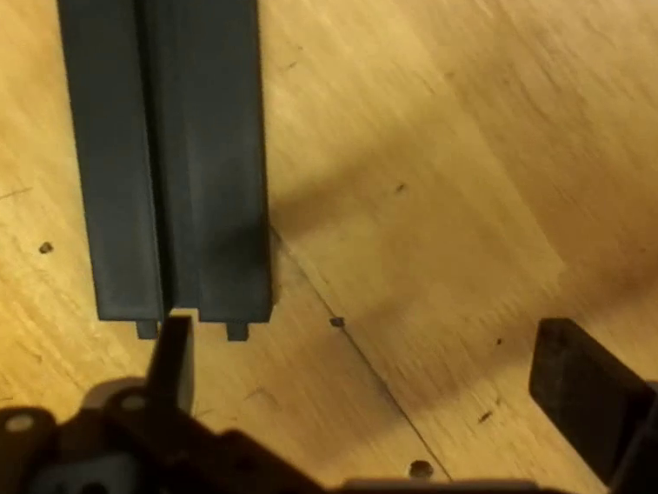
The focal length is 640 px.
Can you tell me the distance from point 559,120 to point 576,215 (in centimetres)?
3.2

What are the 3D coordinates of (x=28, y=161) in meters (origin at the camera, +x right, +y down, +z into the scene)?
(-0.110, -0.031, 0.221)

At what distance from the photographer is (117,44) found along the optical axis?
195mm

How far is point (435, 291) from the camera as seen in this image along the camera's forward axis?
9.12 inches

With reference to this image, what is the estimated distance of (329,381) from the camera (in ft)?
0.80

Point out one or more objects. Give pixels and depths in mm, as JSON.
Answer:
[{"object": "black bar", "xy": [173, 125], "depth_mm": 206}]

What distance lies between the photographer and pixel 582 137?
21.6 cm

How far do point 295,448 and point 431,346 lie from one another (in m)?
0.07

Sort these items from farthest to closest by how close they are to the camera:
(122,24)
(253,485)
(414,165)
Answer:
(414,165) → (122,24) → (253,485)

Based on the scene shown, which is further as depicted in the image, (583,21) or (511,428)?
(511,428)

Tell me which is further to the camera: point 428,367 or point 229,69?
point 428,367

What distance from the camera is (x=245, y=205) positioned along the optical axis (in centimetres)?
21.2

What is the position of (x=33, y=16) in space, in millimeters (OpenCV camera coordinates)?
(-101, -79, 207)

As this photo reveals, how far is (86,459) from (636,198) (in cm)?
18.9

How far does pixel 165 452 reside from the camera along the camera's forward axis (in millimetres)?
95

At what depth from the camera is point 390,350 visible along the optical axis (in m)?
0.24

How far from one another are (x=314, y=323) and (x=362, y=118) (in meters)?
0.08

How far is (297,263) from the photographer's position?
230 millimetres
